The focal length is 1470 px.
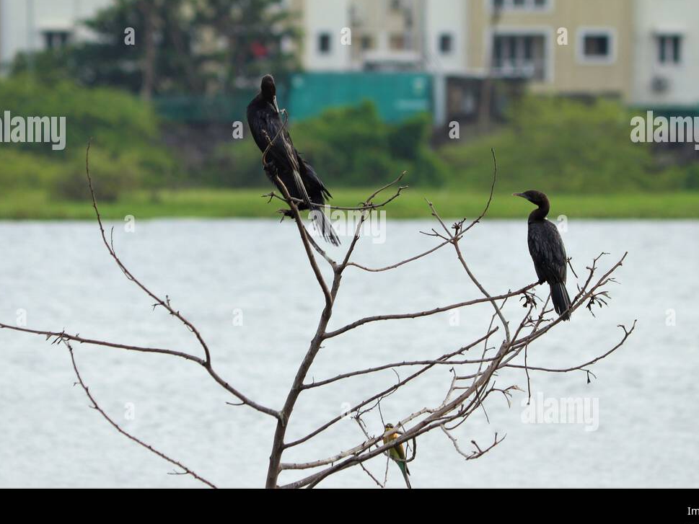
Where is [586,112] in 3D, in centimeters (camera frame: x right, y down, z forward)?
(688, -433, 4256)

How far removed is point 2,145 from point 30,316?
17.4 meters

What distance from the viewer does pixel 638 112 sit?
149ft

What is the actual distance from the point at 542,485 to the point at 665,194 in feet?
95.9

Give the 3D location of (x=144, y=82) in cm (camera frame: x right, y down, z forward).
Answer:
(-635, -557, 4550)

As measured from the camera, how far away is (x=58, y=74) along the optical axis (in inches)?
1737

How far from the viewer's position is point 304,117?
4545 centimetres

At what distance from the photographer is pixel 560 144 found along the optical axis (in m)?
42.2

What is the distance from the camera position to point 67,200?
39.8 metres

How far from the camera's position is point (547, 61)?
2027 inches

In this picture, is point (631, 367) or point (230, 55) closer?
point (631, 367)

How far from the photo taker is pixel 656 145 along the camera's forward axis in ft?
143

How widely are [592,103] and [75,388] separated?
104 feet

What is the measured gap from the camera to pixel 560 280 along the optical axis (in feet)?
18.9

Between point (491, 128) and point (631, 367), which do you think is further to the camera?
point (491, 128)

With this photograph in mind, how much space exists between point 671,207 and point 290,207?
3616 cm

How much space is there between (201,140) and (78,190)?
17.8 ft

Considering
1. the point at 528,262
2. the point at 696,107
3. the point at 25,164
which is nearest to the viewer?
the point at 528,262

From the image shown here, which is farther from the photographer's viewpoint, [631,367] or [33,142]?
[33,142]

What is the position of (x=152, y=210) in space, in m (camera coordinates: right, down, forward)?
(-5.14, -1.36, 38.30)

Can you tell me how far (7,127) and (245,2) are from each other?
8.42 m

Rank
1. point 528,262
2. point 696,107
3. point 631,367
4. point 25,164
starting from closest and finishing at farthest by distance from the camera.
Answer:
point 631,367
point 528,262
point 25,164
point 696,107

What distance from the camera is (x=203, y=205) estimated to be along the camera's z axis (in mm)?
38645
